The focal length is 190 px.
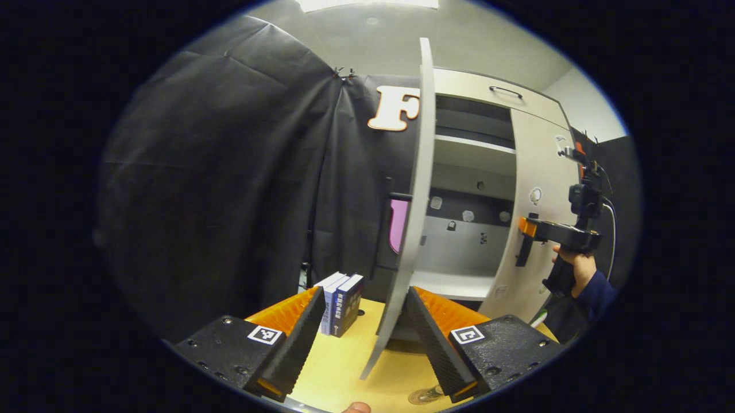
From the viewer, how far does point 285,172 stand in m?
0.526

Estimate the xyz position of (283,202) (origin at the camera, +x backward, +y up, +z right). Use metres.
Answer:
(-0.553, 0.029, -0.267)

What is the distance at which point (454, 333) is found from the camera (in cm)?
6.2

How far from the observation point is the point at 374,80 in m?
0.691

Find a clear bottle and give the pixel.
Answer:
(428, 394)

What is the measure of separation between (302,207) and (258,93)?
45.0cm

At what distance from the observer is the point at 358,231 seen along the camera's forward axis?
0.737 meters

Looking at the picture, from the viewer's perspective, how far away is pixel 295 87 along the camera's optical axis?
459mm

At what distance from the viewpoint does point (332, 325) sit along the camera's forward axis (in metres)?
0.507

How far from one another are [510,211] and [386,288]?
63.2 cm

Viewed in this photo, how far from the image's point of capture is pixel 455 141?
393 mm

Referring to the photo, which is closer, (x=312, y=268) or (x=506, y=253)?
(x=506, y=253)

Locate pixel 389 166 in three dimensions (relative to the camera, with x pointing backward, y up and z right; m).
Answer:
(-0.695, 0.193, 0.091)

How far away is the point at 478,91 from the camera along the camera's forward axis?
33.4cm

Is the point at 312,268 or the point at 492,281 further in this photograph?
the point at 312,268

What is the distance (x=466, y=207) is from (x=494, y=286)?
13.93 inches

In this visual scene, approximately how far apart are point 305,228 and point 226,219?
0.947ft

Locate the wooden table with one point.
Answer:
(339, 373)

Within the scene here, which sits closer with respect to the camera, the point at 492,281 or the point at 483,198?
the point at 492,281
